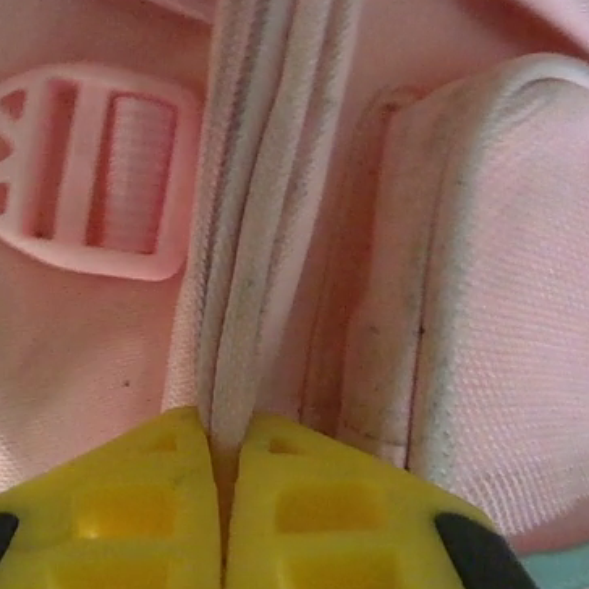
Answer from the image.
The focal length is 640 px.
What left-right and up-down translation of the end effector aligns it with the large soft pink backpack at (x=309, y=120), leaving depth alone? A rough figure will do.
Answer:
Right by 0.01 meters, up by 0.05 meters
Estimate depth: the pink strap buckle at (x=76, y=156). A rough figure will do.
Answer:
0.11 meters
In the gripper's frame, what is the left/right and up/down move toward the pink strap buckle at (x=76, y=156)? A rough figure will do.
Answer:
Left by 0.02 meters, up by 0.03 meters
